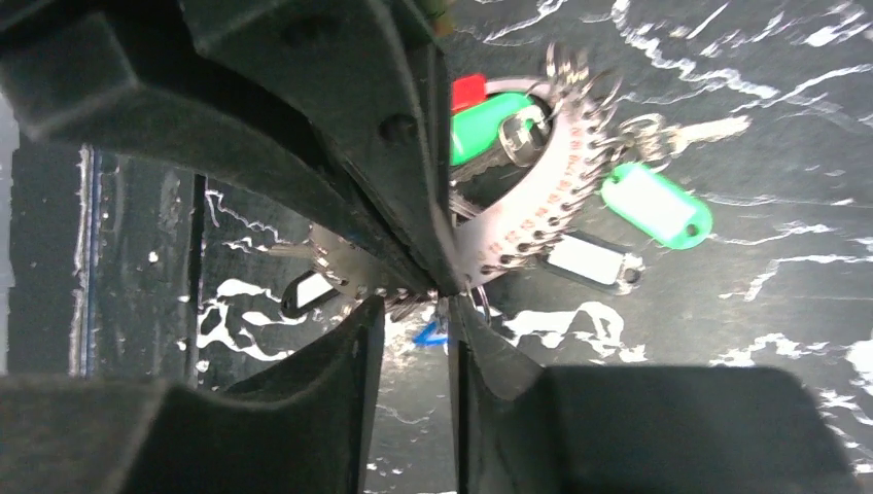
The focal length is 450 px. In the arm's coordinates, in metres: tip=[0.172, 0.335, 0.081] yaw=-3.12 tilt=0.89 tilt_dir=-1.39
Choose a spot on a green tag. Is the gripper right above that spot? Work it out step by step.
Green tag: pixel (647, 200)
Where the gripper would land: (445, 287)
Offset right in the picture ≈ 0.090 m
Offset up in the picture ≈ 0.040 m
Picture right, in the arm's axes = (cos(yaw), sin(yaw)) = (cos(-3.12), sin(-3.12)) = (-1.000, -0.022)
Picture up, in the arm's axes = (-sin(yaw), cos(yaw)) = (0.022, -1.000)
Move = offset right × picture right + offset up × picture up = 0.090 × (-1.000, -0.022) + 0.040 × (0.022, -1.000) = (-0.089, -0.042) m
Goal = tip + move = (0.172, 0.335) + (-0.089, -0.042) = (0.083, 0.293) m
Distance to move = √((-0.089)² + (-0.042)²) = 0.098 m
Lined up (within 0.02 m)? 0.098 ≥ 0.02, so no
